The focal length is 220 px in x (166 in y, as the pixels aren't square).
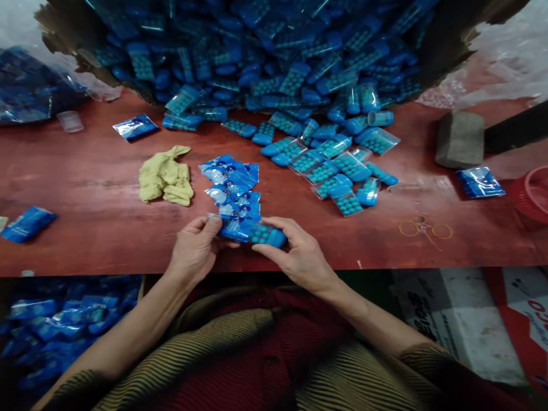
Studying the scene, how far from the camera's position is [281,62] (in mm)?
401

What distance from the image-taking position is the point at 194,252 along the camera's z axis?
0.855ft

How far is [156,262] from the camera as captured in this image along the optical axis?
339mm

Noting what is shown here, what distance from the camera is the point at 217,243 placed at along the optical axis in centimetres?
31.6

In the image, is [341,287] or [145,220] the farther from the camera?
[145,220]

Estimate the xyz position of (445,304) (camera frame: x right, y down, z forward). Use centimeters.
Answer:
(55.9, 42.9, 81.8)

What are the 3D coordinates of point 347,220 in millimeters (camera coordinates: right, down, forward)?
(123, 33, 393)

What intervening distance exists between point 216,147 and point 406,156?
37.3 centimetres

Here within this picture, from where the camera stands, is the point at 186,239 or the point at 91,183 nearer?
the point at 186,239

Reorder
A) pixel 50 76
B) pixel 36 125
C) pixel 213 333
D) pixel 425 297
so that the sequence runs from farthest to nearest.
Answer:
pixel 425 297, pixel 36 125, pixel 50 76, pixel 213 333

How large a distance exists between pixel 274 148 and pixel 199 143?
14.9 centimetres

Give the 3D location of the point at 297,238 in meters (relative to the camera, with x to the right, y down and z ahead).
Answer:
(0.026, 0.050, 0.266)

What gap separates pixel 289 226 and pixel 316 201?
14.3cm

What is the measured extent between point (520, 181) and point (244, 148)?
0.514m

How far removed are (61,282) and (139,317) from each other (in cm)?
41.3

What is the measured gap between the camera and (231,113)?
439 mm

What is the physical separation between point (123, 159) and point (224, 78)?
27.7 centimetres

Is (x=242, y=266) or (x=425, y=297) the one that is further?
(x=425, y=297)

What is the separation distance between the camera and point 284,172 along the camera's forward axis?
1.332 feet

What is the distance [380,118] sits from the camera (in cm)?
43.7

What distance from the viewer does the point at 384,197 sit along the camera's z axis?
416mm

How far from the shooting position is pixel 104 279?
48.8 cm

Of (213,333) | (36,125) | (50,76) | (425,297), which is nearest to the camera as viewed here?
(213,333)
